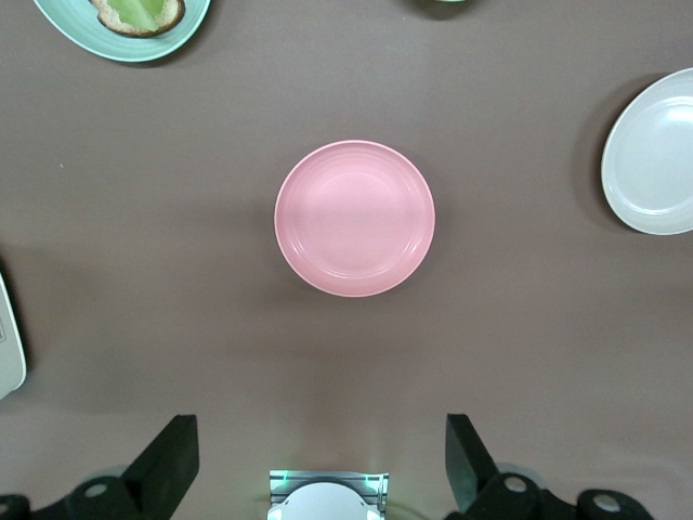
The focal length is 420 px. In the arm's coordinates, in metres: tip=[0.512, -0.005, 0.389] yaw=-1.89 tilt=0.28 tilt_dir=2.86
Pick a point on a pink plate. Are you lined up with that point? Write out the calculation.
Pink plate: pixel (354, 213)
Where the gripper would land: (337, 202)
Error right in the image ≈ 0.022 m
Error up in the image ≈ -0.015 m
Image right, in the arm's axes = (cos(yaw), sin(yaw)) = (cos(-1.89), sin(-1.89)) = (-0.314, -0.949)
Image up, in the arm's axes = (-sin(yaw), cos(yaw)) = (0.949, -0.314)
Move = error right × image right + error up × image up = 0.022 × (-0.314, -0.949) + (-0.015) × (0.949, -0.314) = (-0.021, -0.016) m
Goal = tip + move = (0.512, -0.005) + (-0.021, -0.016) = (0.491, -0.021) m
Distance to move = √((-0.021)² + (-0.016)²) = 0.026 m
Lined up (within 0.02 m)? 0.026 ≥ 0.02, so no
